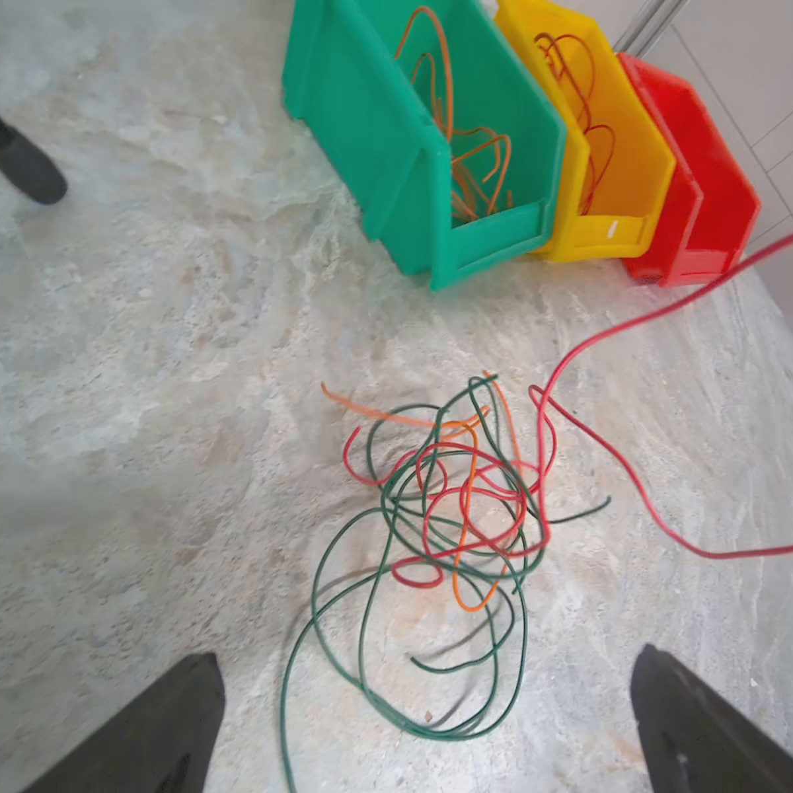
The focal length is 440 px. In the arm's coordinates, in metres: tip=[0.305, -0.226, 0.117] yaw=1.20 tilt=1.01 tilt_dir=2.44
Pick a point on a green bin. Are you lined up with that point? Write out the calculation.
Green bin: pixel (363, 125)
Where the gripper would land if lowered straight down: (311, 661)
Gap right in the picture ~ -0.012 m (measured parallel to the ground, though from here the point appears right of the landing spot)
Gap up in the picture ~ 0.246 m
Picture right, in the arm's axes = (cos(yaw), sin(yaw)) = (cos(1.20), sin(1.20)) = (0.362, 0.932)
Picture up, in the arm's axes = (-sin(yaw), cos(yaw)) = (-0.932, 0.362)
Move = gap right * picture right + gap up * picture up = -0.012 * (0.362, 0.932) + 0.246 * (-0.932, 0.362) = (-0.234, 0.078) m
Target = tip + move = (0.305, -0.226) + (-0.234, 0.078) = (0.071, -0.148) m
Distance to move = sqrt((-0.234)**2 + 0.078**2) = 0.247 m
Lined up (within 0.02 m)? 0.247 >= 0.02, so no
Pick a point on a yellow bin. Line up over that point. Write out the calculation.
Yellow bin: pixel (630, 156)
Where the gripper would land if lowered straight down: (311, 661)
Gap right in the picture ~ 0.199 m
Gap up in the picture ~ 0.333 m
Picture right, in the arm's axes = (cos(yaw), sin(yaw)) = (cos(1.20), sin(1.20)) = (0.362, 0.932)
Picture up, in the arm's axes = (-sin(yaw), cos(yaw)) = (-0.932, 0.362)
Move = gap right * picture right + gap up * picture up = 0.199 * (0.362, 0.932) + 0.333 * (-0.932, 0.362) = (-0.238, 0.306) m
Target = tip + move = (0.305, -0.226) + (-0.238, 0.306) = (0.067, 0.080) m
Distance to move = sqrt((-0.238)**2 + 0.306**2) = 0.388 m
Lined up to begin with (within 0.02 m)? 0.388 >= 0.02, so no
